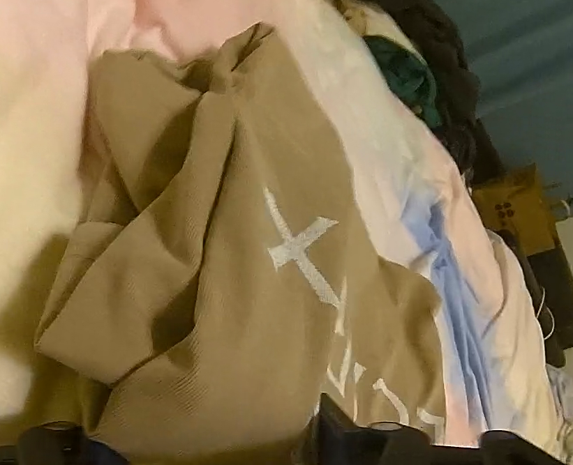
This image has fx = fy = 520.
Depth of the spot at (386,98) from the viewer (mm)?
about 567mm
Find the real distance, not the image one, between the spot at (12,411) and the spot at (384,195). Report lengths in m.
about 0.372m
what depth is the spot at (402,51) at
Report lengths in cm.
about 114.2cm
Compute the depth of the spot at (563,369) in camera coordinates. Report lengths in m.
about 1.701m
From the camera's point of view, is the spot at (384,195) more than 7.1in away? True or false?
true
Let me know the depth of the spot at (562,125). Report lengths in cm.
about 172.5cm
